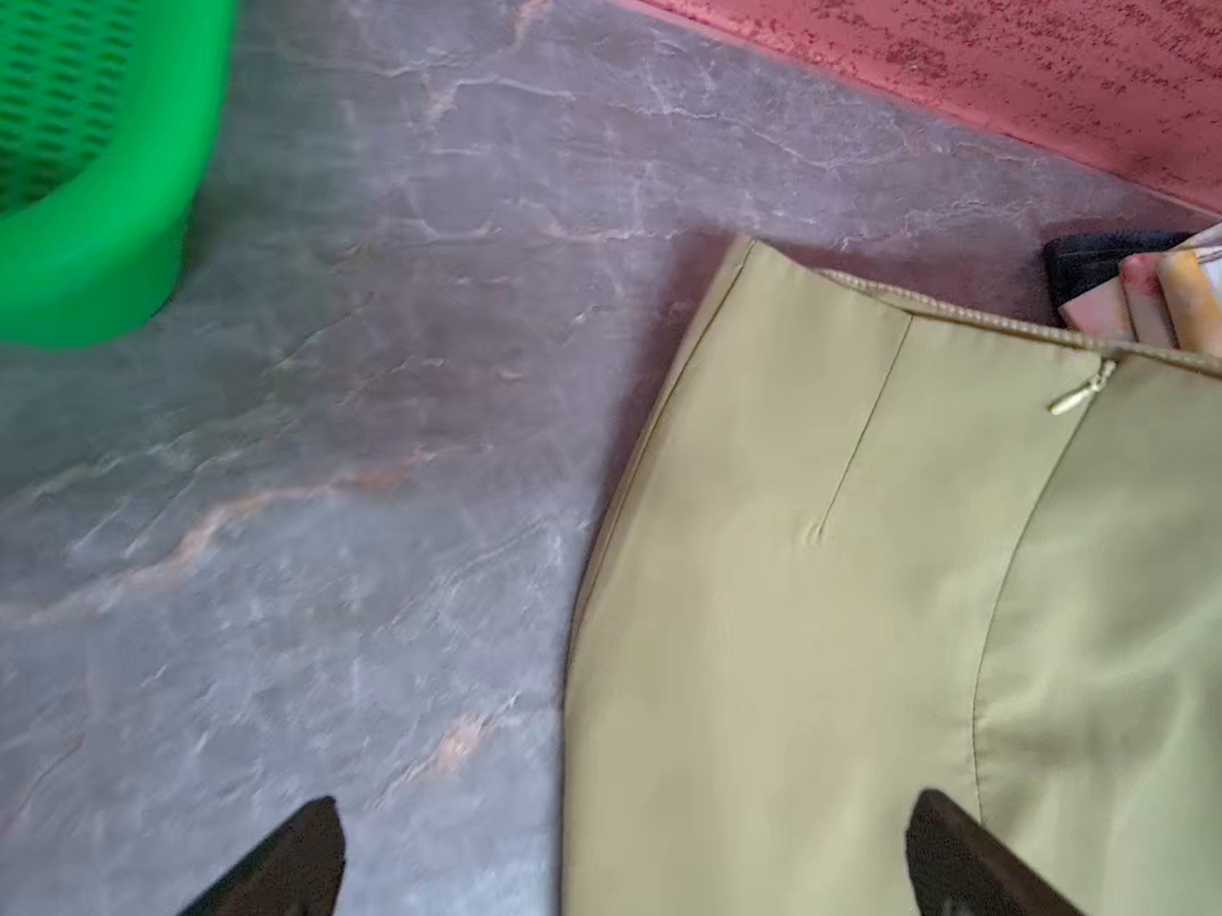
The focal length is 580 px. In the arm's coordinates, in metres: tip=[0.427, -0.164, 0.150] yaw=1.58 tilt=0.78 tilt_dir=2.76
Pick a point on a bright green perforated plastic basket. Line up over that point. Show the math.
Bright green perforated plastic basket: at (14, 117)
Spot straight below the gripper: (489, 730)
Error right in the image: about -0.169 m
Error up in the image: about 0.194 m
Image right, in the arm's axes = (cos(yaw), sin(yaw)) = (cos(1.58), sin(1.58)) = (-0.009, 1.000)
Image up, in the arm's axes = (-sin(yaw), cos(yaw)) = (-1.000, -0.009)
Move = error right * image right + error up * image up = -0.169 * (-0.009, 1.000) + 0.194 * (-1.000, -0.009) = (-0.192, -0.171) m
Goal = tip + move = (0.427, -0.164) + (-0.192, -0.171) = (0.235, -0.335) m
Distance to move = sqrt((-0.192)^2 + (-0.171)^2) = 0.257 m
Lined up before the move (within 0.02 m)? 0.257 >= 0.02, so no
